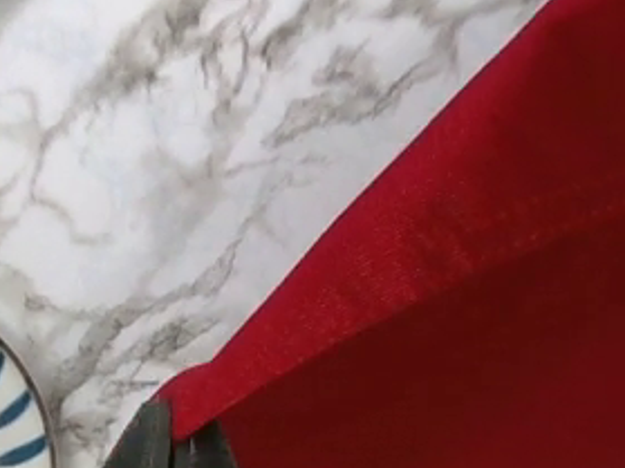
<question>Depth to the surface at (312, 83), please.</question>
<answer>46.1 centimetres</answer>
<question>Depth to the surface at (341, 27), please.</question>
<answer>46.6 centimetres</answer>
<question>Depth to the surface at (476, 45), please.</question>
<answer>45.2 centimetres</answer>
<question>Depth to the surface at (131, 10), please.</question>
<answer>49.0 centimetres</answer>
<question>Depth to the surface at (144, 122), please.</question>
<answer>47.2 centimetres</answer>
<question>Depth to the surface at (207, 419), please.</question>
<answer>12.7 centimetres</answer>
